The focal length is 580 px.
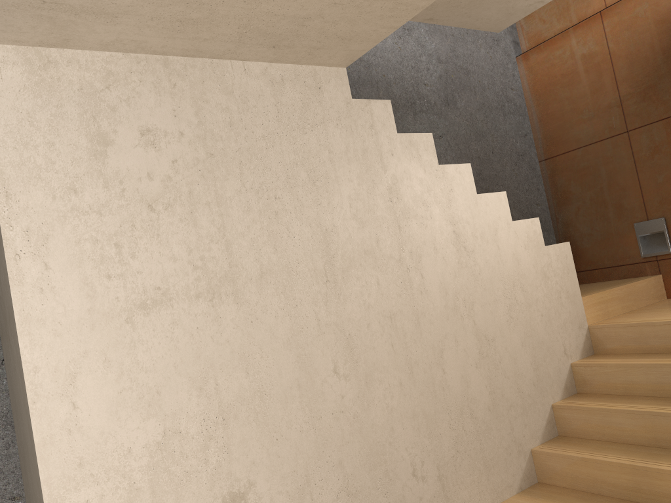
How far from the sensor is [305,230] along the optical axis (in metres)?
2.62

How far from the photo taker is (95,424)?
6.65 feet

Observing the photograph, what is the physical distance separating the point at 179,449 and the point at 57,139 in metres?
1.22

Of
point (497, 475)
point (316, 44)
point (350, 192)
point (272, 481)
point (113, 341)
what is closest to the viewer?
point (113, 341)

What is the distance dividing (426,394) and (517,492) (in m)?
0.81

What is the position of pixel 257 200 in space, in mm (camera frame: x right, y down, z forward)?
(-339, -220, 2515)

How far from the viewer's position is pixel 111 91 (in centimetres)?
224

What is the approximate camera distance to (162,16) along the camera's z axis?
2081mm

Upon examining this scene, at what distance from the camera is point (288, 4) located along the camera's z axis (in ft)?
7.12

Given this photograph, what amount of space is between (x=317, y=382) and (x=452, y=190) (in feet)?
4.35

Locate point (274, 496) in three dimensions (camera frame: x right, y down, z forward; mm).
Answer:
(-247, 989, 2343)

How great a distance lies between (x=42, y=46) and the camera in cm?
213

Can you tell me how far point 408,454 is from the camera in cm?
274

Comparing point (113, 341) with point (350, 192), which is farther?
point (350, 192)

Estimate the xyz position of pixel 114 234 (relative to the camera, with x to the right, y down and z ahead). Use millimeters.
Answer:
(-824, -65, 2166)

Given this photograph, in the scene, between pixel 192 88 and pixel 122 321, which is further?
pixel 192 88

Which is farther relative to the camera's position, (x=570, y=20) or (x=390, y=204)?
(x=570, y=20)

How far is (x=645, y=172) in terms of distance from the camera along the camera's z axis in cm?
423

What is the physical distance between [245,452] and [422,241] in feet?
4.48

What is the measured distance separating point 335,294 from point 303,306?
183 millimetres

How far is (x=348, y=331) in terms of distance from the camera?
105 inches

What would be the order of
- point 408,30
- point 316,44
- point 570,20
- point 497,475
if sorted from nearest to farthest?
point 316,44, point 497,475, point 408,30, point 570,20

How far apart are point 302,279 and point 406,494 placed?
43.9 inches
